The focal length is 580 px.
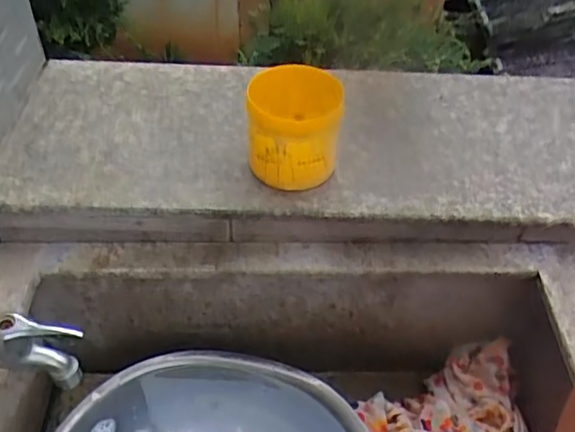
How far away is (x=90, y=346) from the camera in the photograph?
0.706 m

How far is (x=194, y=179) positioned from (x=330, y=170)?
0.141m

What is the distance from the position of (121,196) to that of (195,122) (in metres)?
0.148

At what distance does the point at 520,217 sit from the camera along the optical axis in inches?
22.62

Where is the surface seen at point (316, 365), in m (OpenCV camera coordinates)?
(0.036, 0.186, 0.728)

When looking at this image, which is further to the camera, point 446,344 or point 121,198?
point 446,344

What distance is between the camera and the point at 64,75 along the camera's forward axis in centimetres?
70.8

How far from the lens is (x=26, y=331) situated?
0.444 meters

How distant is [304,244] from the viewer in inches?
23.75

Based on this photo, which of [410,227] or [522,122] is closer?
[410,227]

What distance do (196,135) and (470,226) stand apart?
31.2 cm

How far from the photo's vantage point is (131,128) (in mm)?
649

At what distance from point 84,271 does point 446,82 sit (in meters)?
0.474

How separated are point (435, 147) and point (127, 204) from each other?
1.064 feet

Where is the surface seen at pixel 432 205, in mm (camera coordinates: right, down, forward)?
(145, -10, 580)

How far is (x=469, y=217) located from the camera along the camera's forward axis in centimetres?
57.3

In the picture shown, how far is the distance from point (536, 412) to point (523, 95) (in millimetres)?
365

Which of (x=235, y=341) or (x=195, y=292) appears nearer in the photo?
(x=195, y=292)

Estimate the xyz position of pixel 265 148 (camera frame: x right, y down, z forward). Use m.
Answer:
(-0.021, -0.063, 0.542)

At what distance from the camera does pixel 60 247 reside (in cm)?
60.2

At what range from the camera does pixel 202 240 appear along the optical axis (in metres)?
0.611
